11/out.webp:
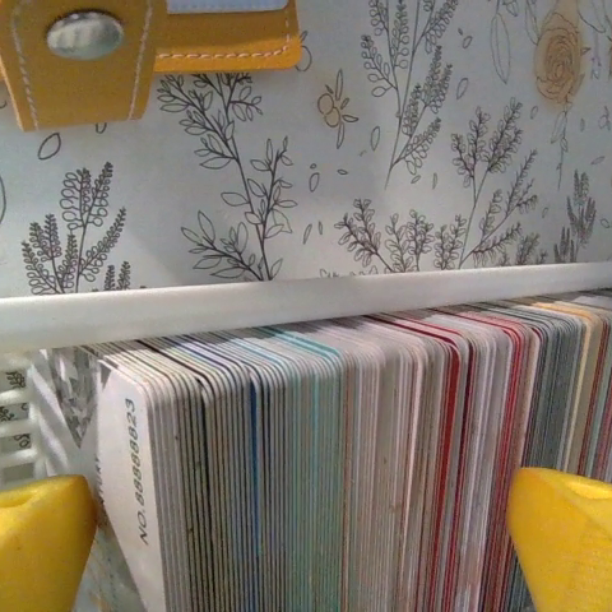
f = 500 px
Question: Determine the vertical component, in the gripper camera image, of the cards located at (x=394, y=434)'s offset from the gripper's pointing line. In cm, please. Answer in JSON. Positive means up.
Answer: {"up_cm": 1.1}

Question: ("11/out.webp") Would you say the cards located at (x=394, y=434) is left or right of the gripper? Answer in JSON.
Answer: {"answer": "right"}

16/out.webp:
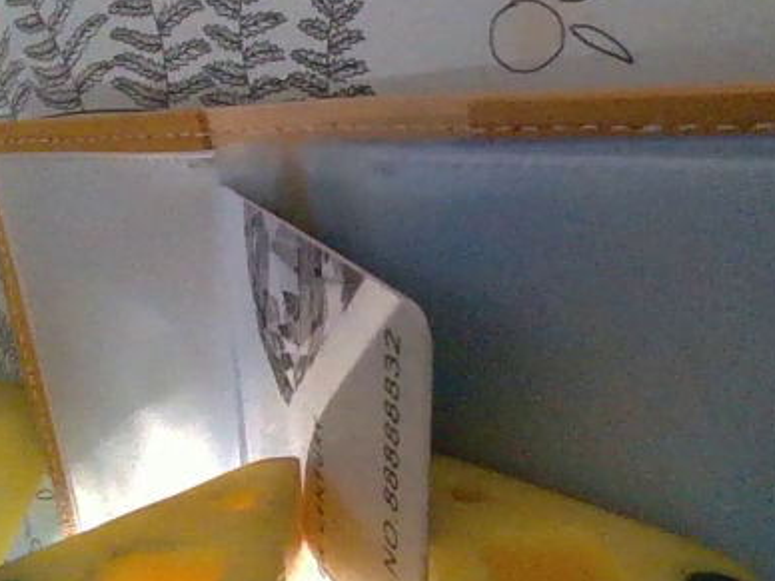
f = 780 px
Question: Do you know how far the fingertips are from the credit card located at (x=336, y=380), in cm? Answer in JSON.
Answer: {"answer_cm": 2.1}

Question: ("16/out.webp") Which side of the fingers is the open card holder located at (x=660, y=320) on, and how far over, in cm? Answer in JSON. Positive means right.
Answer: {"right_cm": 2.8}

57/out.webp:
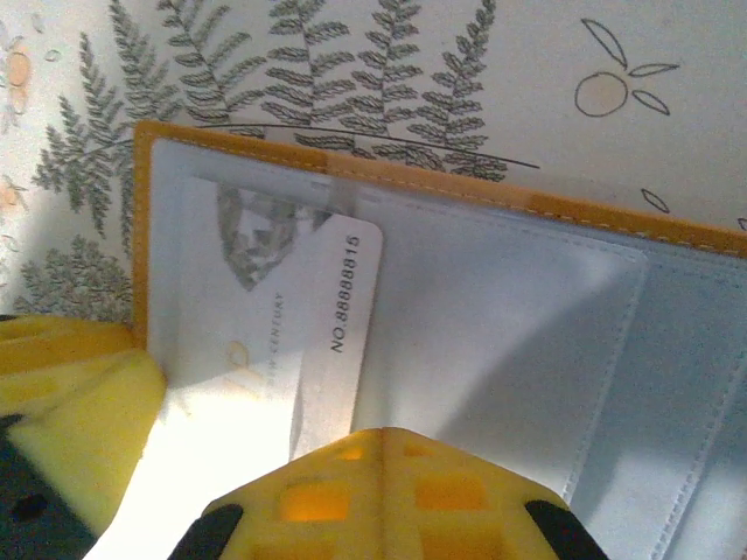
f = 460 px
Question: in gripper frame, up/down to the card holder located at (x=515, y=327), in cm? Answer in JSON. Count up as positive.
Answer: {"up_cm": 2.5}

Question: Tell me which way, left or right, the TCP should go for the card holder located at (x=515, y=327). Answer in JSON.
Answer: {"answer": "right"}

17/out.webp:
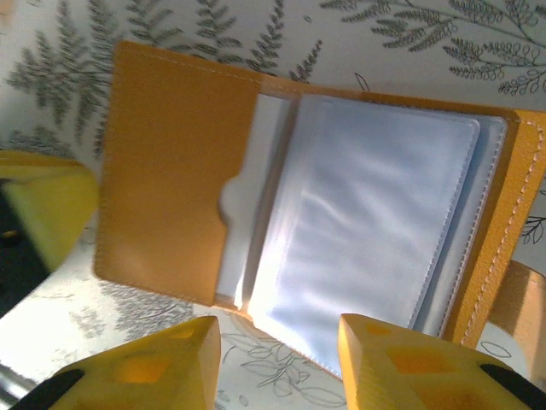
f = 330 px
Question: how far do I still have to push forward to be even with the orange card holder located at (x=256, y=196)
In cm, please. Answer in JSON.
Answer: {"answer_cm": 5.5}

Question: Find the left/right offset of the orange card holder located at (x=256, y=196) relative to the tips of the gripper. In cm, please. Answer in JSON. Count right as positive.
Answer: {"right_cm": -0.9}

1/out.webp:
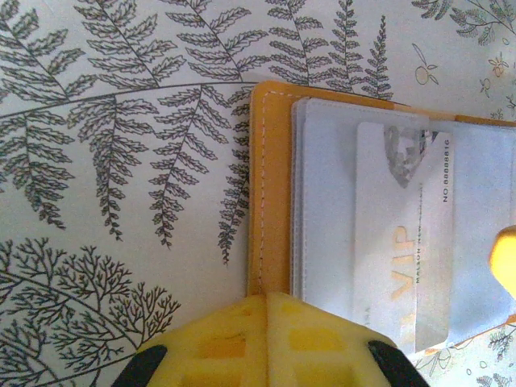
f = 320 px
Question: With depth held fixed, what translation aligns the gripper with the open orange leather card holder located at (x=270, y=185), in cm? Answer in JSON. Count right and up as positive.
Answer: {"right_cm": 0.1, "up_cm": 3.4}

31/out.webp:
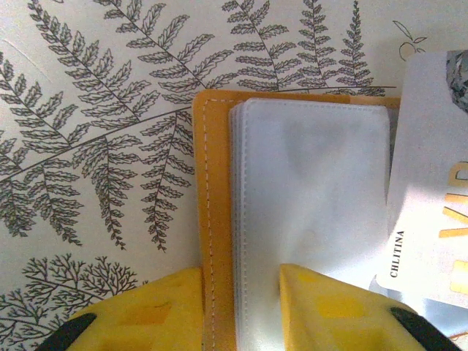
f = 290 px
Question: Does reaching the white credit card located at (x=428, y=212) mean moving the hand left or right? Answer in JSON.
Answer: {"answer": "right"}

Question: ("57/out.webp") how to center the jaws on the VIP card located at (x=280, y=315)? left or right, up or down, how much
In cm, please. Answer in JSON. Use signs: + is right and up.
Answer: {"right_cm": -2.4, "up_cm": 1.8}

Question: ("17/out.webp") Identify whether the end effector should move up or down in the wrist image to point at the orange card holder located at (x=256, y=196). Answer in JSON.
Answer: {"answer": "up"}

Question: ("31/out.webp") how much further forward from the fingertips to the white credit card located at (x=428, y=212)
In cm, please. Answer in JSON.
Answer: {"answer_cm": 1.3}

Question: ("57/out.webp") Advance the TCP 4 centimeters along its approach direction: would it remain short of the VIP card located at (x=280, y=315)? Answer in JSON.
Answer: {"answer": false}

